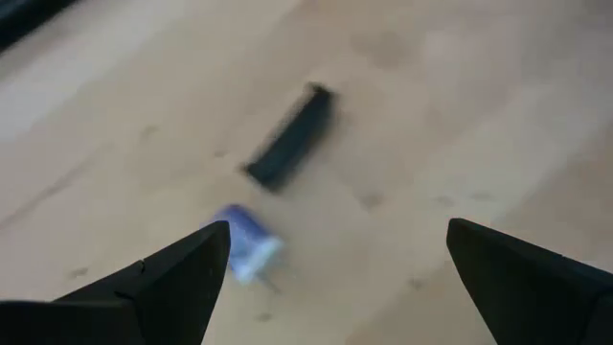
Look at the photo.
- Say the depth of the desk at (460, 105). (Unit: cm) Answer in JSON.
- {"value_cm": 19.0}
- Say the depth of the small plug adapter at (245, 243). (Unit: cm) Answer in JSON.
- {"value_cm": 15.4}
- Say the depth of the flat block at (290, 151). (Unit: cm) Answer in JSON.
- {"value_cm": 16.3}
